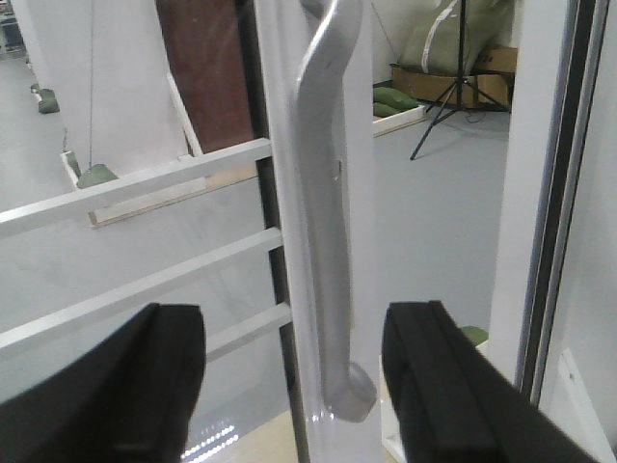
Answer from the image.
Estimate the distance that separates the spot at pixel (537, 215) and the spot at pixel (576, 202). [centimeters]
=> 4.9
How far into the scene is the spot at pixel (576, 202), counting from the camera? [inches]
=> 21.3
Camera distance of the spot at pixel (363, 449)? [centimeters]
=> 47.7
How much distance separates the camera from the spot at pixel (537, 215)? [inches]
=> 21.1
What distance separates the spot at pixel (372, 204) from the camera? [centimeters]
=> 36.0
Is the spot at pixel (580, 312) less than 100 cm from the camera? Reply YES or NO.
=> YES
